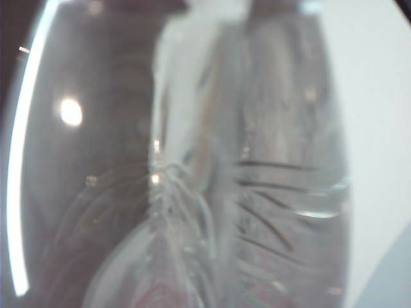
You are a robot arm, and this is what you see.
**Question:** What depth would a depth sensor at the camera report for the surface at (397,282), in inches? Round it.
**Answer:** 7

**Question:** How far off is the surface at (379,270) from whoever took this picture, in inches? Round it.
**Answer:** 7

**Question:** In this picture, how far from the camera is the surface at (384,197), in inches? Round it.
**Answer:** 7

**Question:** For this image, determine the depth of the surface at (394,262). (Unit: inches) Round it.
**Answer:** 7

**Question:** From this vantage point, how far off is the surface at (378,275), in inches? Round it.
**Answer:** 7

**Question:** Distance, the surface at (378,275) to the surface at (384,197), in inches? Round it.
**Answer:** 2

